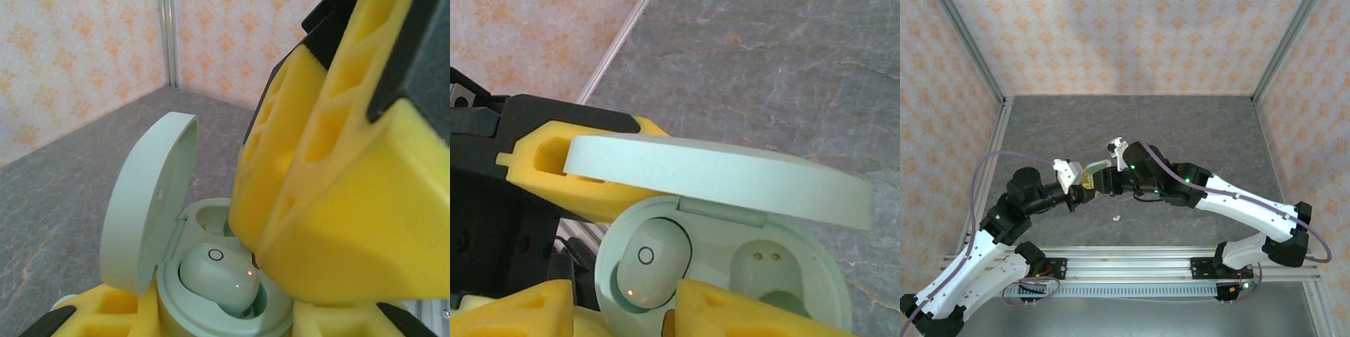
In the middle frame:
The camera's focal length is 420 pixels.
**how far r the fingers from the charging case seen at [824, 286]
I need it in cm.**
It measures 4.2 centimetres.

